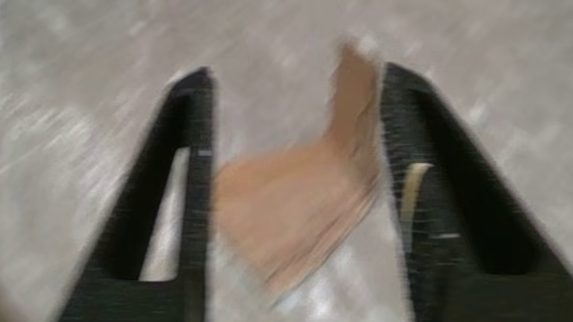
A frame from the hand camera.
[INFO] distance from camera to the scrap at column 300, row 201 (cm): 28
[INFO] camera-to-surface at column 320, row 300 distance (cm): 25
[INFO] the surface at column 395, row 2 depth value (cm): 37
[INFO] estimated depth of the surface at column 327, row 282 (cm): 25
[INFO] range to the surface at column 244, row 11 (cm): 37
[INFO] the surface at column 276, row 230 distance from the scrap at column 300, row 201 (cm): 2
